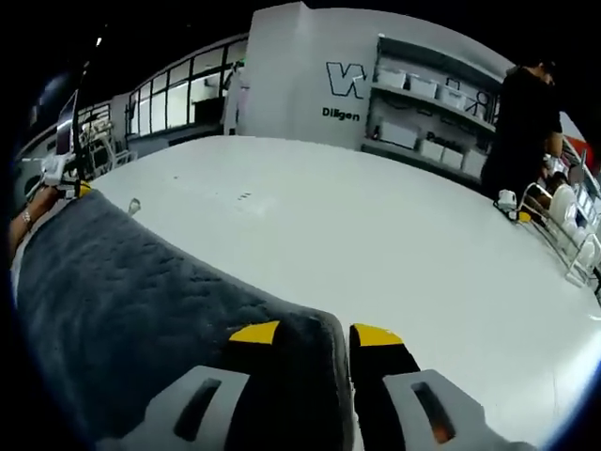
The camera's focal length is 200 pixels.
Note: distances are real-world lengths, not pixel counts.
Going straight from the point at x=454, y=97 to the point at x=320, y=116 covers 5.1 feet.
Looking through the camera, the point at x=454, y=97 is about 3.9 feet away.
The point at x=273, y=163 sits 1.4 feet from the camera.
